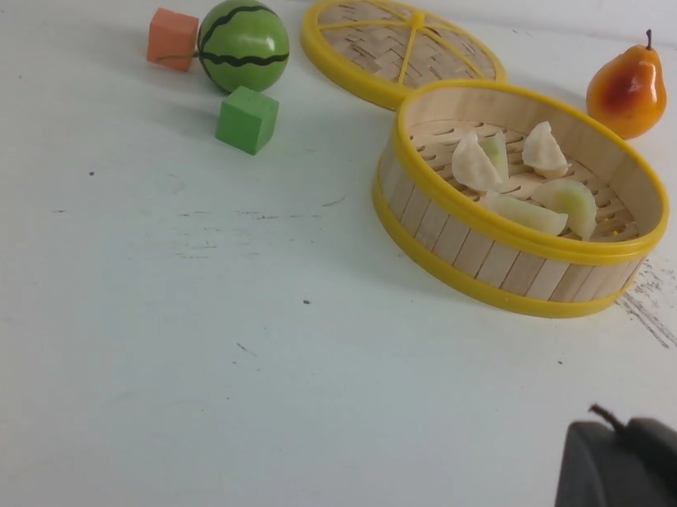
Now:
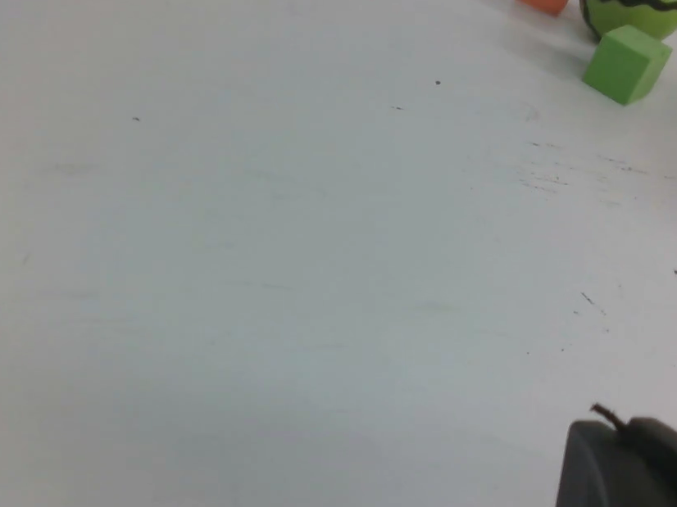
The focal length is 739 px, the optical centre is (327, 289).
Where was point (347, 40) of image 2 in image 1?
[0, 148]
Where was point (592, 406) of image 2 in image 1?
[252, 438]
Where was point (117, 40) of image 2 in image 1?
out of view
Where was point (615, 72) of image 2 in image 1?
[239, 130]
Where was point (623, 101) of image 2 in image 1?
[251, 152]
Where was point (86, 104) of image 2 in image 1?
out of view
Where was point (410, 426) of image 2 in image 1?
[119, 506]
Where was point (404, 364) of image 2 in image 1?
[107, 455]
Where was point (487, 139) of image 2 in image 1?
[144, 221]
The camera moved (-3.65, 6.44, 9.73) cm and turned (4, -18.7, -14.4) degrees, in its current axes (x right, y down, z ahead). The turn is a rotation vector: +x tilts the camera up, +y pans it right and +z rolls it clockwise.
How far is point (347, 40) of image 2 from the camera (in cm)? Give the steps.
In image 1: (0, 148)
Lens distortion: small
Corrected for the turn = (0, 148) rotated by (-4, 18.7, 14.4) degrees = (294, 168)
Parallax in y = 168 − 40 = 128 px
Pixels from centre = 168 − 289 = -121 px
Depth = (focal length × move down − pixels from centre × move ahead) ÷ parallax = (739 × 6.44 − (-121) × 9.73) ÷ 128 = (4759.16 − (-1177.33)) ÷ 128 = 5936.49 ÷ 128 = 46.4 cm
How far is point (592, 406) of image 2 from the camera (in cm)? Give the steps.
In image 1: (252, 438)
Lens distortion: small
Corrected for the turn = (252, 438) rotated by (-4, 18.7, 14.4) degrees = (451, 501)
Parallax in x = 451 − 592 = -141 px
Pixels from centre = 451 − 327 = 124 px
Depth = (focal length × move right − pixels from centre × move ahead) ÷ parallax = (739 × (-3.65) − 124 × 9.73) ÷ (-141) = (-2697.35 − 1206.52) ÷ (-141) = -3903.87 ÷ (-141) = 27.7 cm
